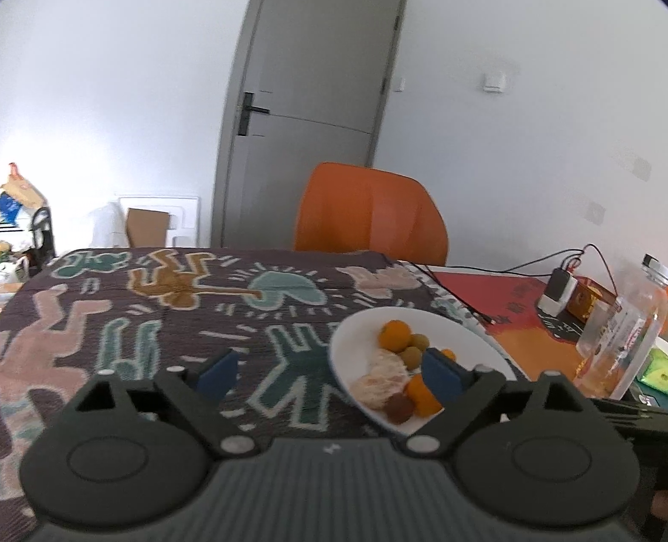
**Question:** Report the point-to-point distance between the surface at (x=104, y=148) and the surface at (x=153, y=68).
**Answer:** 48.9 centimeters.

**Question:** Could you estimate how far the surface at (x=433, y=245) is from the camera?
**Answer:** 90.5 centimeters.

**Question:** what depth is the surface at (x=153, y=68) at
**Answer:** 116.6 centimeters.

**Question:** What margin of depth does the surface at (x=439, y=162) have over the surface at (x=283, y=421)?
**Answer:** 104.5 centimeters.

**Question:** Give me the range from the camera to the surface at (x=104, y=148).
**Answer:** 124.3 centimeters.

